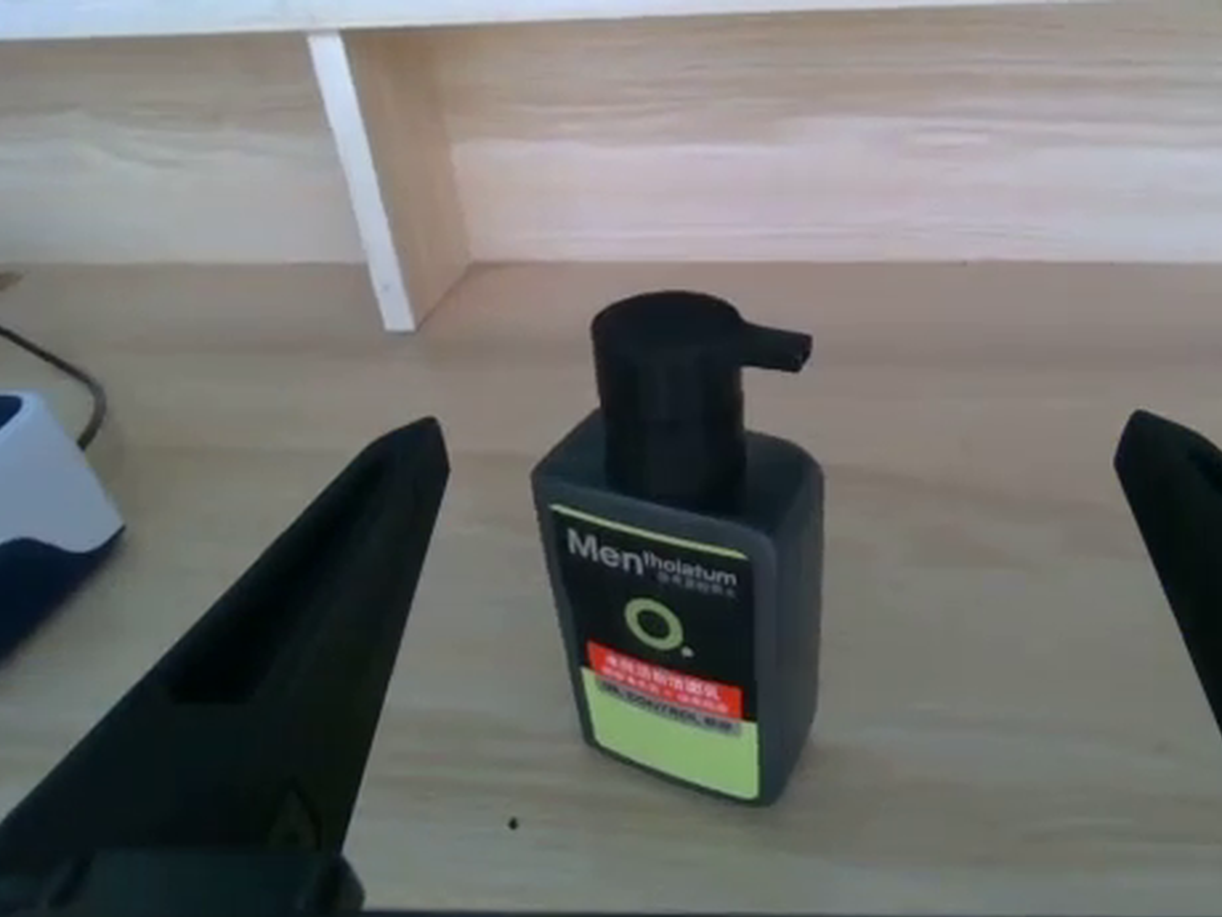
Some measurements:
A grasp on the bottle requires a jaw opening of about 6.7 cm.
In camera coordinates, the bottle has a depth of 19.5 cm.
